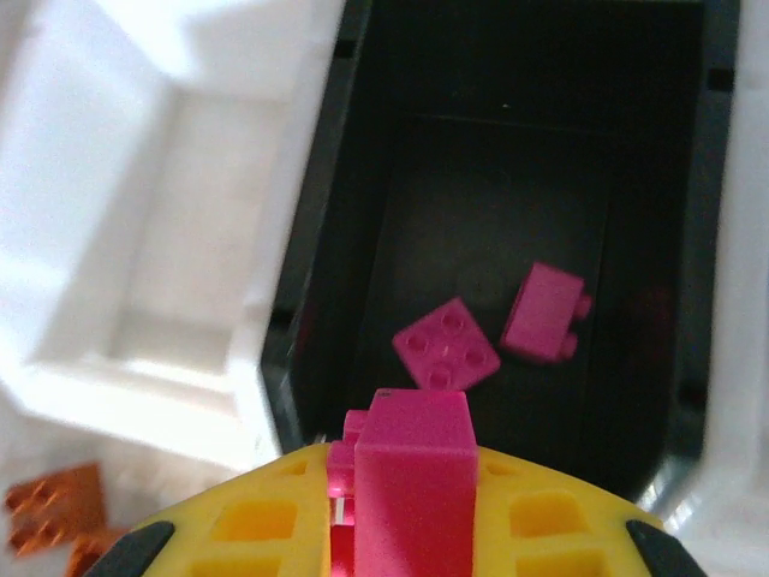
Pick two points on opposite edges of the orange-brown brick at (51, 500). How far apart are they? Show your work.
Real span: about 2.9 cm
Edges: (44, 476), (65, 541)
Span in the image = sqrt((65 - 44)^2 + (541 - 476)^2) = 68 px
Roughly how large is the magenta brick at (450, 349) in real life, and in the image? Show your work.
Real span: about 3.2 cm
Edges: (411, 374), (481, 330)
Span in the image = sqrt((481 - 411)^2 + (374 - 330)^2) = 83 px
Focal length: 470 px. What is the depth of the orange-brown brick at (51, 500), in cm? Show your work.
Depth = focal length * real span / span in the image = 470 * 2.9 / 68 = 20.0 cm
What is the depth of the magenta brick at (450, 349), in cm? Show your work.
Depth = focal length * real span / span in the image = 470 * 3.2 / 83 = 18.1 cm
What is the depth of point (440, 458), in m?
0.069
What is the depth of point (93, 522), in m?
0.209
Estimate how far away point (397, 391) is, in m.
0.097
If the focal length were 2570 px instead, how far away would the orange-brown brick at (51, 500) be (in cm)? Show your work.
Depth = focal length * real span / span in the image = 2570 * 2.9 / 68 = 109.6 cm
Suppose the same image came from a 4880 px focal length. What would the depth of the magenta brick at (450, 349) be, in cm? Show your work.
Depth = focal length * real span / span in the image = 4880 * 3.2 / 83 = 188.1 cm
